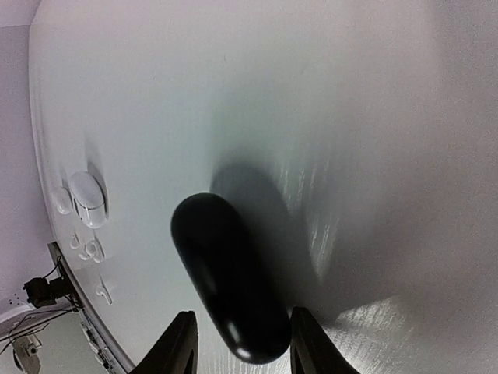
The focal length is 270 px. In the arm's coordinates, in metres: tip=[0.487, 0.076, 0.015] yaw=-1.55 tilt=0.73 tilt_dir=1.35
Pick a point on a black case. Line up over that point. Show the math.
Black case: at (229, 280)
Going straight down, the gripper lands at: (241, 323)
Offset right in the picture: about -0.001 m
Offset up in the picture: about 0.024 m
Picture right, in the arm's axes = (cos(yaw), sin(yaw)) = (cos(-1.55), sin(-1.55)) = (0.021, -1.000)
Picture up, in the arm's axes = (-sin(yaw), cos(yaw)) = (1.000, 0.021)
Move = offset right * picture right + offset up * picture up = -0.001 * (0.021, -1.000) + 0.024 * (1.000, 0.021) = (0.024, 0.002) m
New position = tip + move = (0.487, 0.076) + (0.024, 0.002) = (0.511, 0.078) m
Distance to move = sqrt(0.024^2 + 0.002^2) = 0.024 m
Lined up to begin with (within 0.02 m)? 0.024 >= 0.02, so no
